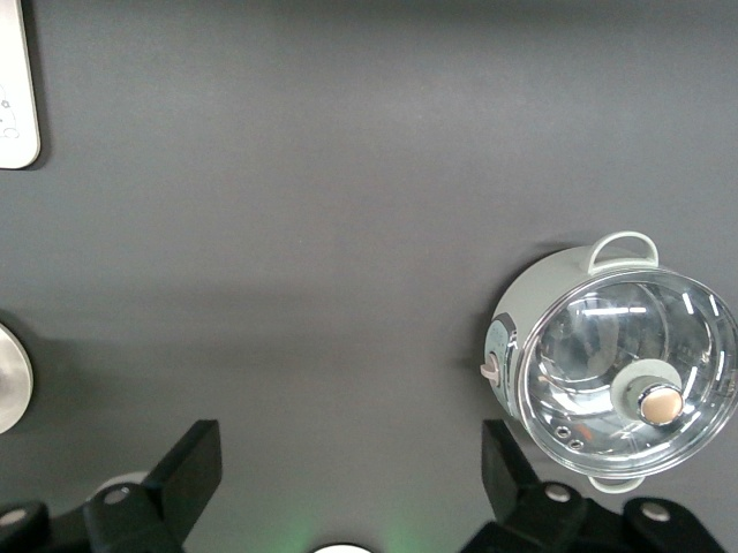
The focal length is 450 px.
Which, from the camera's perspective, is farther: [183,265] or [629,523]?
[183,265]

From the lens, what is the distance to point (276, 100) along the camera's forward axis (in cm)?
52.7

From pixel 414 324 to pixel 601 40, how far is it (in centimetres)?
40.2

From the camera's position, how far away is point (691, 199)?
1.802ft

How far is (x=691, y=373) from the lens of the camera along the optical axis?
1.613 feet

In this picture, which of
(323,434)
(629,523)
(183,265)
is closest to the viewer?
(629,523)

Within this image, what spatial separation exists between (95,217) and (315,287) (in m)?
0.293

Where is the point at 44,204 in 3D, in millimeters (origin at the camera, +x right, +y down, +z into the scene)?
(-414, -94, 559)

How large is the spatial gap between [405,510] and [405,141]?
528 mm

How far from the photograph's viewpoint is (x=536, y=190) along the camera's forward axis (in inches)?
21.60

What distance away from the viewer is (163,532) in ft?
0.289

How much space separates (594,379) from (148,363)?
0.571 metres

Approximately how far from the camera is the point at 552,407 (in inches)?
19.82

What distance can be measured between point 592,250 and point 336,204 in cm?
29.6

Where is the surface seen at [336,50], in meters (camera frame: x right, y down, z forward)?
(-0.041, -0.264, 0.513)

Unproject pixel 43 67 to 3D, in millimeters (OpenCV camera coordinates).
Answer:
(-387, -249, 521)

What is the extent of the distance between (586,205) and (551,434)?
280mm

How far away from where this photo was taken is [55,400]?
0.625m

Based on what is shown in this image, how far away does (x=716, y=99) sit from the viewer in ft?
1.710

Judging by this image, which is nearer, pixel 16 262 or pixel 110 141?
pixel 110 141

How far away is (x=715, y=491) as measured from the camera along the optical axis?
2.142ft

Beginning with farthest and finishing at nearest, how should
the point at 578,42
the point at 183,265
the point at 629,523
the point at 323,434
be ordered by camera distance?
the point at 323,434, the point at 183,265, the point at 578,42, the point at 629,523
